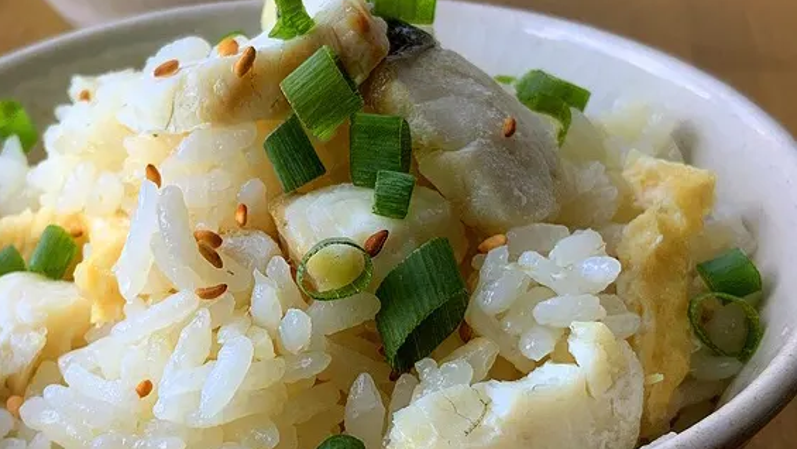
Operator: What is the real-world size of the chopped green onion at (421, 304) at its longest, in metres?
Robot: 0.016 m
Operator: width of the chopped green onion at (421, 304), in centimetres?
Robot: 1.1 cm
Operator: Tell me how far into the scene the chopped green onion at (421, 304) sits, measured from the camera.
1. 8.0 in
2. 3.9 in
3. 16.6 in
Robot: 1
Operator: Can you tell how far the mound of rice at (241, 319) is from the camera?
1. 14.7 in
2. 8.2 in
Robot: 2
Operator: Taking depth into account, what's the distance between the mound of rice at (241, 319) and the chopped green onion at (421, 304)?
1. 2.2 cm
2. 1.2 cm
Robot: 1
